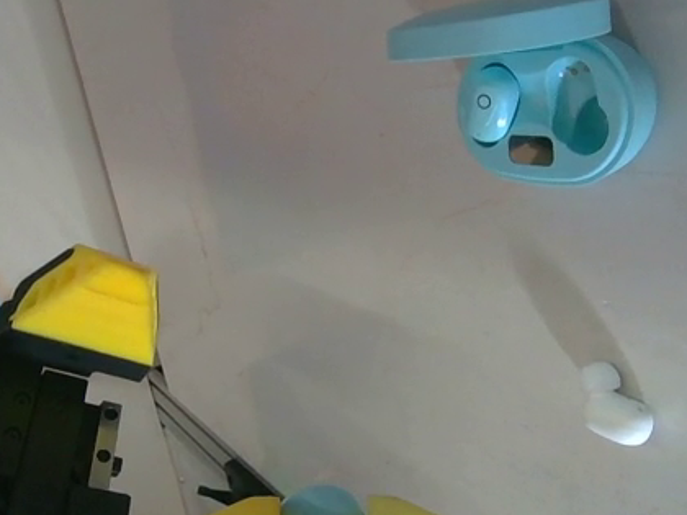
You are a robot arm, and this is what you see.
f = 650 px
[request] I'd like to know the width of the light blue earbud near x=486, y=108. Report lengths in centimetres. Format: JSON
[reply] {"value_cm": 2.0}
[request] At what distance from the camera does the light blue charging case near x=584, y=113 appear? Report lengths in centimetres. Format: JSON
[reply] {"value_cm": 16.8}
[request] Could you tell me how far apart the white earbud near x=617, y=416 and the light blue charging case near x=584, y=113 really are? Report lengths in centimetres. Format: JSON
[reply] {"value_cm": 9.2}
